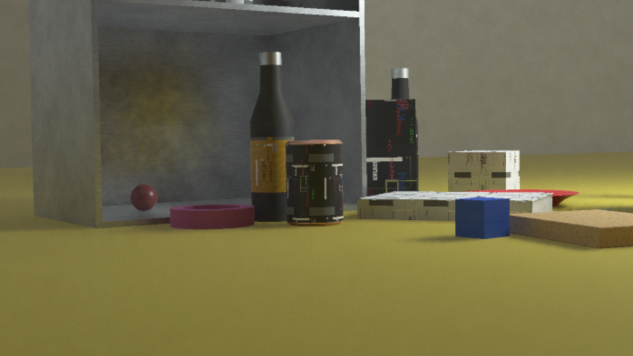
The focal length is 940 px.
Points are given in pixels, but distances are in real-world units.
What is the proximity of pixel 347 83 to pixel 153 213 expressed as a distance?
0.367m

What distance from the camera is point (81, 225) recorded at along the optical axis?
126.0 cm

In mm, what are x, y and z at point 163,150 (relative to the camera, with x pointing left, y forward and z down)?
(256, 1559, -45)

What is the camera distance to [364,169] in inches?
56.86

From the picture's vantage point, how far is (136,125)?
1.531 metres

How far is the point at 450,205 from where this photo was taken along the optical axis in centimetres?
123.9

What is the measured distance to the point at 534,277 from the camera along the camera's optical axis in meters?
0.744

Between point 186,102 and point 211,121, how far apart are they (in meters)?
0.057

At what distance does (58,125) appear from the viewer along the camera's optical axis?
132.6cm

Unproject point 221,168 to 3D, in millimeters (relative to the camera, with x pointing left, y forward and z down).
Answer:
(164, 1620, -16)

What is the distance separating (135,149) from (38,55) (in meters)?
0.228

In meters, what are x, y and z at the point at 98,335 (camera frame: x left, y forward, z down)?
(0.128, 0.548, 0.093)

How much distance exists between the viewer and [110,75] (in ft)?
4.933

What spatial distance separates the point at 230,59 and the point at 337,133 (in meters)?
0.263

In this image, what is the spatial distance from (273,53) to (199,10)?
135 mm

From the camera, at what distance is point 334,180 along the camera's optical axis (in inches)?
47.04

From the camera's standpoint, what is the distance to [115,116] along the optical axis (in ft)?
4.957

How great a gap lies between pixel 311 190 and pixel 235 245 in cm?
21.6
